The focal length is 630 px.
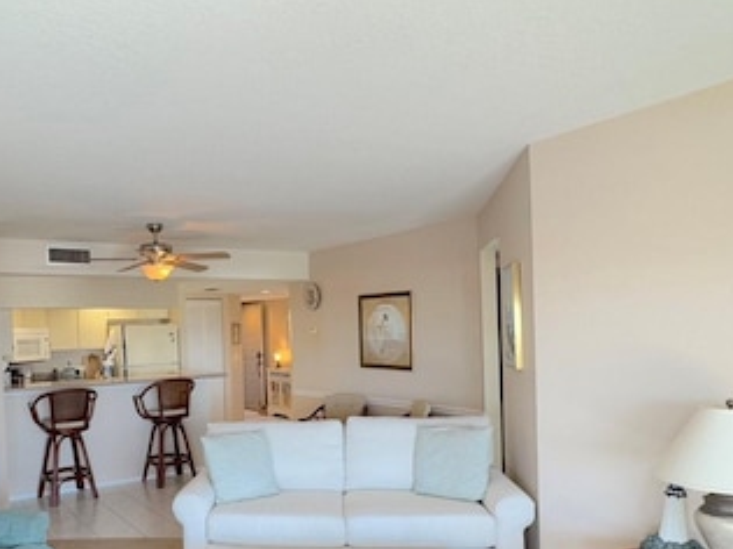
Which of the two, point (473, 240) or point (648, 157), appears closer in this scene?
point (648, 157)

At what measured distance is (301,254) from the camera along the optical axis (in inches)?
275

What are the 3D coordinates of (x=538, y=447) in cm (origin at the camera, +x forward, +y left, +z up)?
(329, -84, -89)

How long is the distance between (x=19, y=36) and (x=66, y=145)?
43.1 inches

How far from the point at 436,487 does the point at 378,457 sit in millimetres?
416

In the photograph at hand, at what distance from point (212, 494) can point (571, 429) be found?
1.90 m

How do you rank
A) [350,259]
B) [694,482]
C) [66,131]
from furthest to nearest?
[350,259] → [66,131] → [694,482]

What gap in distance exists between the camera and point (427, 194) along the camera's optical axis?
4402mm

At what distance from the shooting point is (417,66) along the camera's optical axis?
227 cm

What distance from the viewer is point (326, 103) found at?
254 centimetres

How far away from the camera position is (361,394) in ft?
20.7

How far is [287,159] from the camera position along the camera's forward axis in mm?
3293

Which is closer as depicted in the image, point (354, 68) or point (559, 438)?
point (354, 68)

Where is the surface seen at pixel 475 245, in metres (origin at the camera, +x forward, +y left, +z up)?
(5.24, -0.81, 0.19)

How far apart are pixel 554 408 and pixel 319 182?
1.80 m

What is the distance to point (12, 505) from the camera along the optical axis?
15.7 feet

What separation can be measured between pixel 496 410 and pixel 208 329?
4365 millimetres

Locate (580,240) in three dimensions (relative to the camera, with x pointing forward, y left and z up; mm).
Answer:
(3159, -946, 128)

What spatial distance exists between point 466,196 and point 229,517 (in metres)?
2.65

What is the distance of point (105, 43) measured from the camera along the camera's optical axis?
187cm

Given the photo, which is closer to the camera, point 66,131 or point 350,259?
point 66,131

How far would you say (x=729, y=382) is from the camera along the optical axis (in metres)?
2.67

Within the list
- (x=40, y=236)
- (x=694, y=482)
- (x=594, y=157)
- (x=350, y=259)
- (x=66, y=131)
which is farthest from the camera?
(x=350, y=259)
